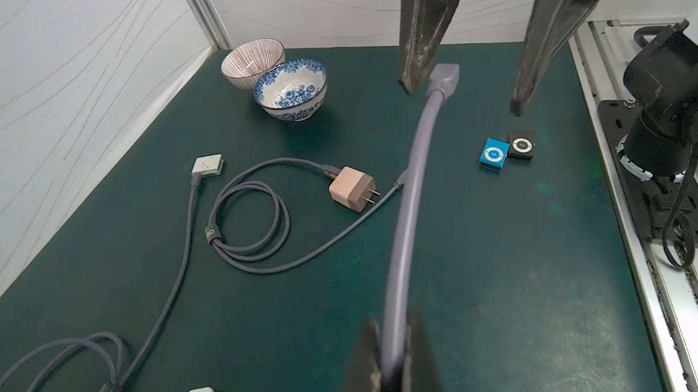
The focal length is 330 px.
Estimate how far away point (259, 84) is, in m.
0.54
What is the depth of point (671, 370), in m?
0.27
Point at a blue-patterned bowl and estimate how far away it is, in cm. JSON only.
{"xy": [290, 87], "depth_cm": 57.0}
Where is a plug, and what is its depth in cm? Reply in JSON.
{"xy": [353, 190], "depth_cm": 41.0}
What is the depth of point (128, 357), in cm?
34.8
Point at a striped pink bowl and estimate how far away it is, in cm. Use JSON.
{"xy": [257, 56], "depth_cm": 62.3}
